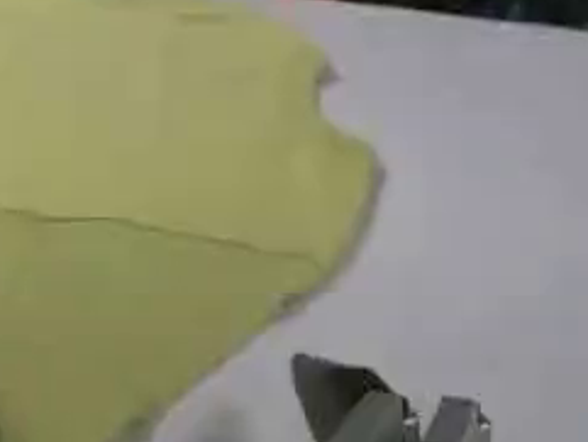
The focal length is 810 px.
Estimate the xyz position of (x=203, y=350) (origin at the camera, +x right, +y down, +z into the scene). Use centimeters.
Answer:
(-3.0, 4.1, 26.0)

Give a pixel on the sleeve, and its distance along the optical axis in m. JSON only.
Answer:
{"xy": [40, 299], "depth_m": 0.264}

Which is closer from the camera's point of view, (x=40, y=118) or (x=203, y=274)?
(x=203, y=274)

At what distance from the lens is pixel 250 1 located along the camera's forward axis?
65.2 centimetres

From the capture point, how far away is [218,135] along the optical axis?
1.328 ft

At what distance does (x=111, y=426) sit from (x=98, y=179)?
14.7 cm

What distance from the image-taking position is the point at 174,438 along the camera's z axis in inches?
8.88

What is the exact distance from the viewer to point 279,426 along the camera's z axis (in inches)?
9.42

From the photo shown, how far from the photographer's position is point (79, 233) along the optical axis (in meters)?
0.30

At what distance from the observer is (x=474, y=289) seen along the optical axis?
1.081ft

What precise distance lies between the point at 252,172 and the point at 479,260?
0.10 meters

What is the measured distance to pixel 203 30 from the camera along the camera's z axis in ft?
1.80

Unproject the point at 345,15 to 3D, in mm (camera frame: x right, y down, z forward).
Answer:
(37, -161, 655)

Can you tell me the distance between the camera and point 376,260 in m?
0.33

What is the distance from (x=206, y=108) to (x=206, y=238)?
0.13 meters

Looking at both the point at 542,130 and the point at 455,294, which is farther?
the point at 542,130

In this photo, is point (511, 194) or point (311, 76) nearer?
point (511, 194)

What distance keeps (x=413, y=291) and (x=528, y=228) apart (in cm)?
9.0
